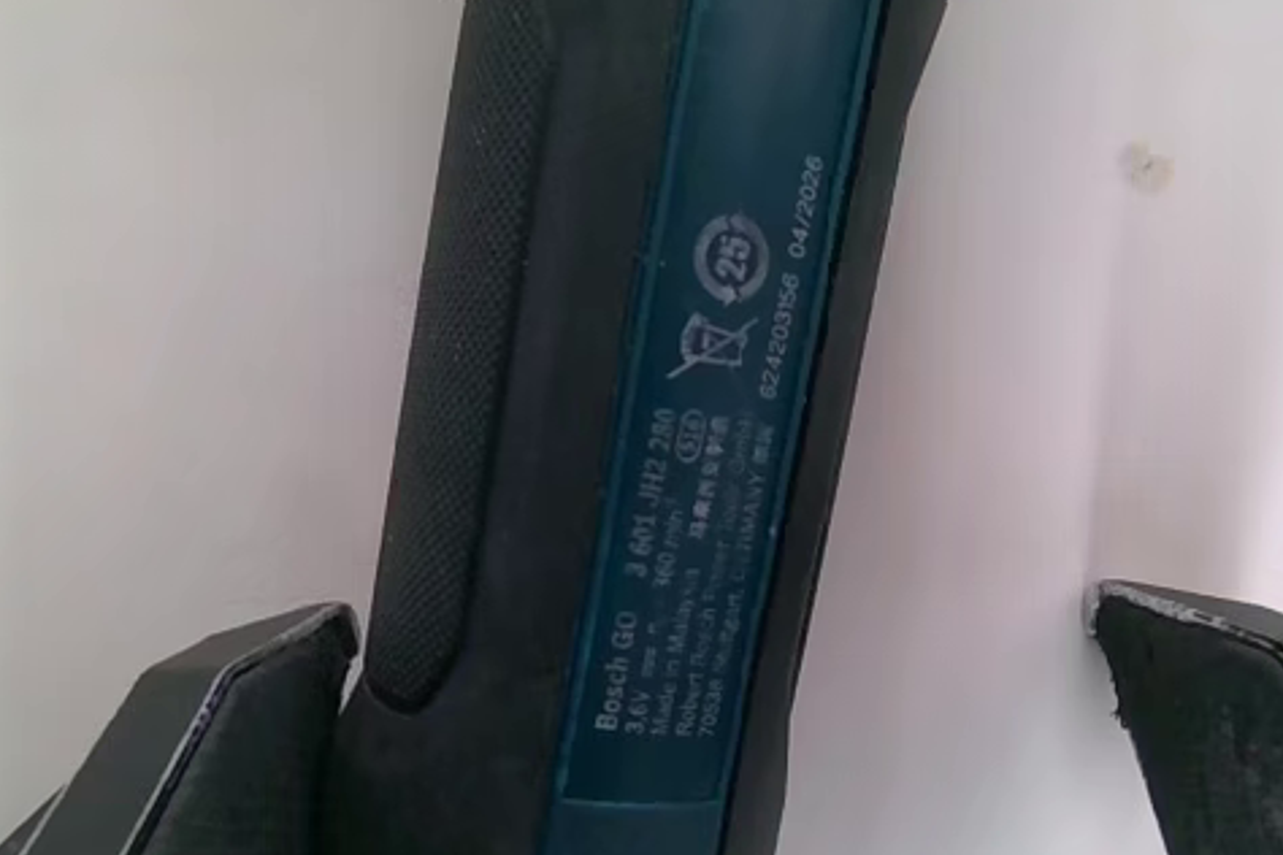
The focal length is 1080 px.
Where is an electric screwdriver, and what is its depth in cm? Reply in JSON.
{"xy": [683, 93], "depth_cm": 6.8}
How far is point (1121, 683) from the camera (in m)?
0.096
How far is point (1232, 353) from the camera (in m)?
0.108
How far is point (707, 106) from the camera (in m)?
0.068
